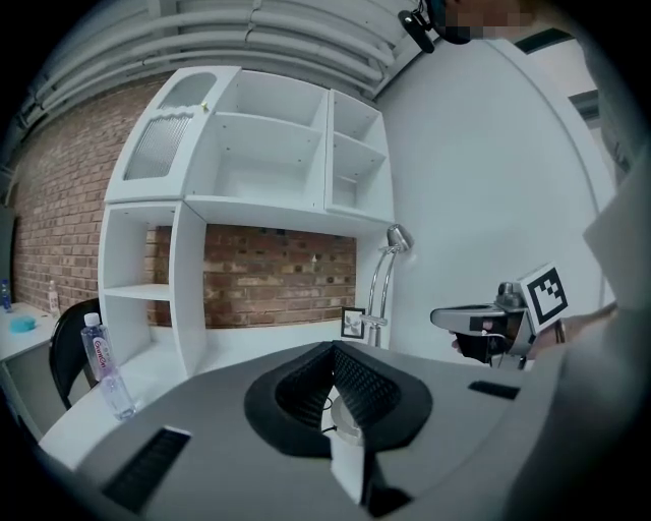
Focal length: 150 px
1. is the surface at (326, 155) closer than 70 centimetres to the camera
yep
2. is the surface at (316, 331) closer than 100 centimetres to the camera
yep
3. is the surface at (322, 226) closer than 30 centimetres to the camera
nope
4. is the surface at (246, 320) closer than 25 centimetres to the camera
nope
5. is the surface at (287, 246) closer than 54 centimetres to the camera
nope
